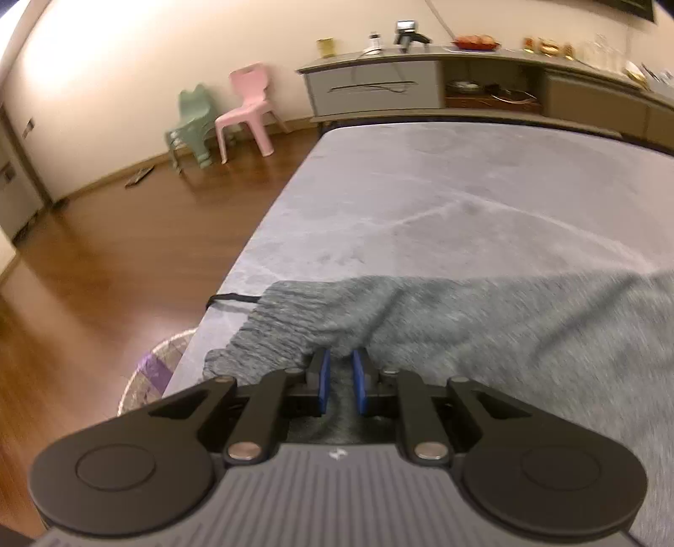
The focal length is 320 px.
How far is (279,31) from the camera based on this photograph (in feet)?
4.254

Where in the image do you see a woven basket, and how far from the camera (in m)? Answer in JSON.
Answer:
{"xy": [148, 375], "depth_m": 0.426}

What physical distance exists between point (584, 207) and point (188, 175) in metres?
2.043

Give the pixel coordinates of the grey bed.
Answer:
(442, 189)

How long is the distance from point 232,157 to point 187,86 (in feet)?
2.299

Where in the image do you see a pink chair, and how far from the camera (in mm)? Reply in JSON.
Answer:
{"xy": [249, 110], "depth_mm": 1498}

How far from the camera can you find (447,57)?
3.291ft

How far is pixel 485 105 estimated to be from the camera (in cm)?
112.5

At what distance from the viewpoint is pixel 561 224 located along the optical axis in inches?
9.37

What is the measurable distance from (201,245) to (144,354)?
50.3cm

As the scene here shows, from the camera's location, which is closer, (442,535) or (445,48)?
(442,535)

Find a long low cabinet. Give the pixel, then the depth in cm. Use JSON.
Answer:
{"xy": [464, 84], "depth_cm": 115.7}

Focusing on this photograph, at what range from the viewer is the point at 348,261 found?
253 millimetres

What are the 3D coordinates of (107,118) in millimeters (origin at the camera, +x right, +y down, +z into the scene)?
(-2013, -1479, 1857)

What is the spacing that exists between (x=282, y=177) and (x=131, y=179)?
175.3cm

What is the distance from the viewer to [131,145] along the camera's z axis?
2072 mm

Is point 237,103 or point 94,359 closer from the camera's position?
point 94,359

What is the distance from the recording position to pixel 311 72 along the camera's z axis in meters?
1.199

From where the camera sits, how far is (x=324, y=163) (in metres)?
0.383

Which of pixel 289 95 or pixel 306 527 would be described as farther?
pixel 289 95

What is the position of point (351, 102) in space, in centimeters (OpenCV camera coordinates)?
(6.0, -86.6, 127.9)

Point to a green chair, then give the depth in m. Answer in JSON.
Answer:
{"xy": [192, 122], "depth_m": 1.608}

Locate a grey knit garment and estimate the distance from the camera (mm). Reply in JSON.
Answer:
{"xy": [485, 328], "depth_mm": 165}
